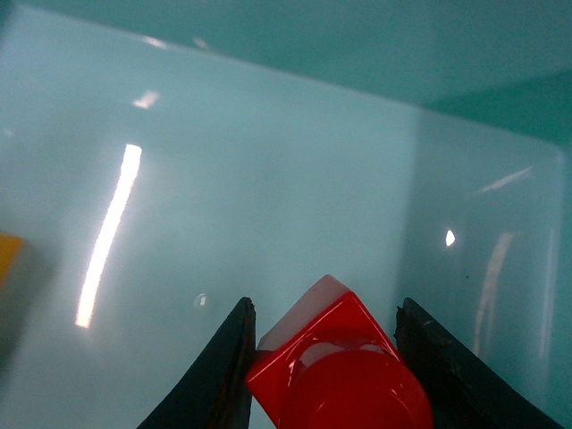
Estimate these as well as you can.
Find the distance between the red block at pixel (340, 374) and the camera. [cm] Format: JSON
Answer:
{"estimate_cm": 6.7}
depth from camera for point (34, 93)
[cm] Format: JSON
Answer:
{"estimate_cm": 16.1}
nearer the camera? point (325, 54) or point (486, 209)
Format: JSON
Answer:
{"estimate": "point (325, 54)"}
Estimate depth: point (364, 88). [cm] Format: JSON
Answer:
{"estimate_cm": 16.0}
